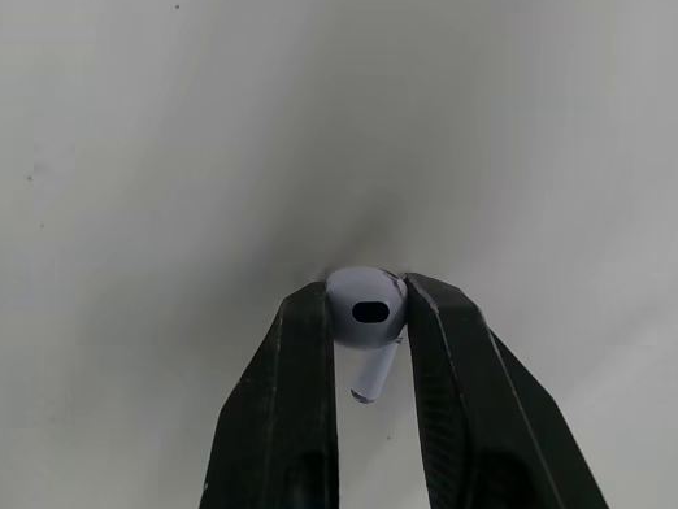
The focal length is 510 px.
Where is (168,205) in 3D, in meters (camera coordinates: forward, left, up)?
(0.092, 0.031, 0.009)

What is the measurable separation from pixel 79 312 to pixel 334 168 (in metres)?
0.06

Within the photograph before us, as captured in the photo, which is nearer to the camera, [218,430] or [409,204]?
[218,430]

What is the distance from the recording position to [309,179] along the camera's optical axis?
94 millimetres

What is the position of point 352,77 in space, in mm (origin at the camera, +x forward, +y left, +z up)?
(87, -2, 31)

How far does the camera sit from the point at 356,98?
89 mm

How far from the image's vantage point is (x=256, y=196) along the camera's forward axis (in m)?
0.09

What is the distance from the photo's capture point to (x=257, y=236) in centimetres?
9.8

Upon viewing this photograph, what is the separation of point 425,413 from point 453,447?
0.049 feet

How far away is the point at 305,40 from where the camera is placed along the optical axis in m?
0.08

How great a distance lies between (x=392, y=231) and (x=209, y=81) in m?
0.04

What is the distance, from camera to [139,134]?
0.281ft

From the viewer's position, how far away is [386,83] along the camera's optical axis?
0.09 metres

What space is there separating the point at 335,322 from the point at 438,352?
0.075 ft

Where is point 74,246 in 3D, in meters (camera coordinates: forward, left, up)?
(0.094, 0.050, 0.002)

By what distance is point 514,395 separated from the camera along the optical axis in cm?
6.7

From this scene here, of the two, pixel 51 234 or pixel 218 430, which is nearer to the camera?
pixel 218 430

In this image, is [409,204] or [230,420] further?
[409,204]

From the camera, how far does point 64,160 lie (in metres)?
0.09

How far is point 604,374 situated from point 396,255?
2.60 inches
